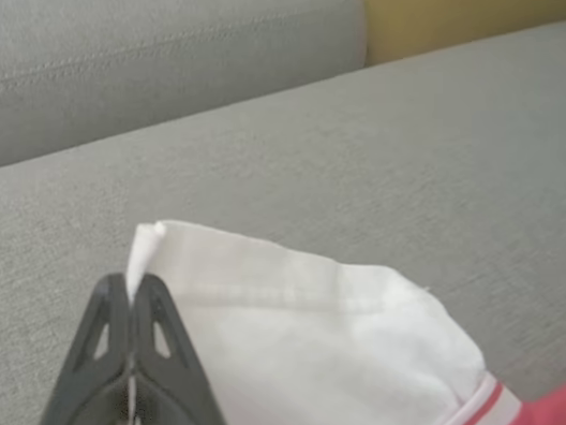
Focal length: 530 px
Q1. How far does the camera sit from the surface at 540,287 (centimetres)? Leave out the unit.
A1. 28.2

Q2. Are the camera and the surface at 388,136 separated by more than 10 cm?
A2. yes

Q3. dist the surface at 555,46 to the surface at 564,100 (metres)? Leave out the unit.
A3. 0.098

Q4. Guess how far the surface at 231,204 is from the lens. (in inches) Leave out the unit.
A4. 10.7

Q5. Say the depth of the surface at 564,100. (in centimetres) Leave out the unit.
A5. 42.5

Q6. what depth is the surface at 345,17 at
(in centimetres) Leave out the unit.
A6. 57.3

